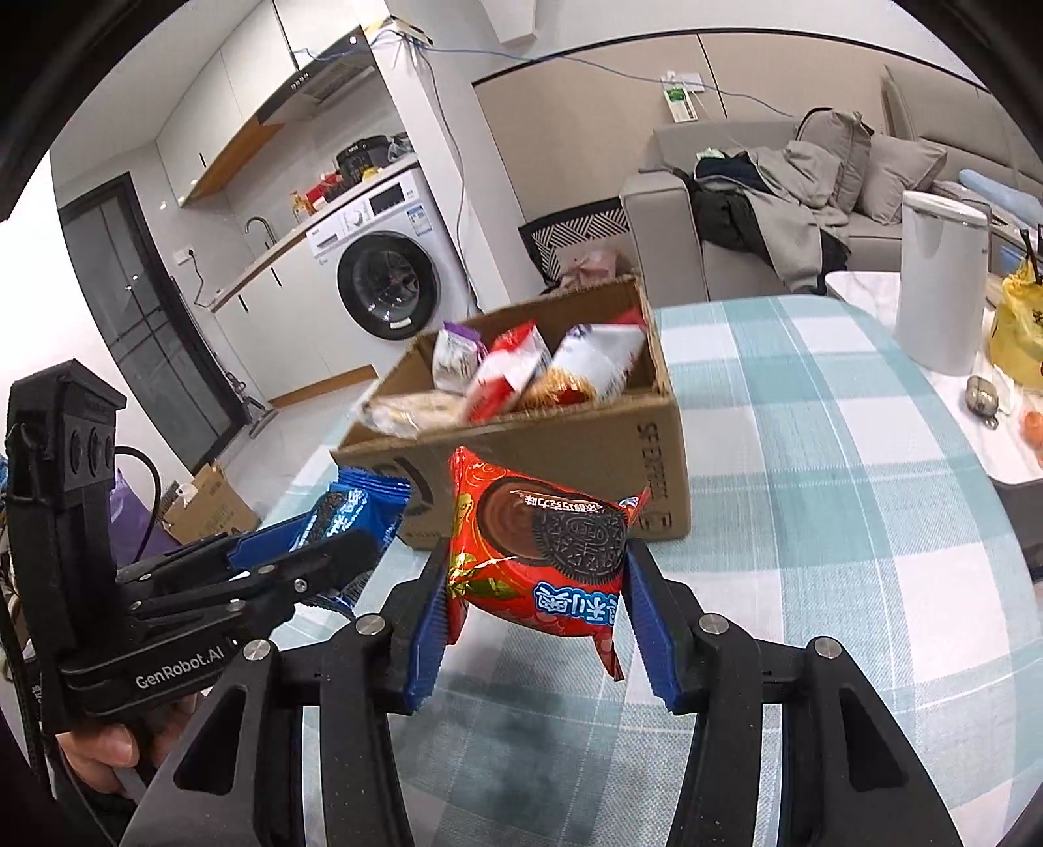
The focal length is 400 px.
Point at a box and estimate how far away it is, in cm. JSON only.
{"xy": [587, 449], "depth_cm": 19.9}
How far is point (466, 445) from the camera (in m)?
0.21
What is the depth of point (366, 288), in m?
1.65
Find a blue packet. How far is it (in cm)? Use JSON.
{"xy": [355, 505], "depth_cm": 16.5}
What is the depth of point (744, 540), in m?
0.23
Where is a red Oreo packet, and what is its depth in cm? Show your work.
Location: (541, 553)
Edge pixels: (448, 544), (622, 582)
Size in pixels = √((622 - 448)² + (582 - 544)²) = 178 px
Real size ≈ 5.0 cm
Distance = focal length × real size / size in pixels = 400 × 5.0 / 178 = 11.2 cm
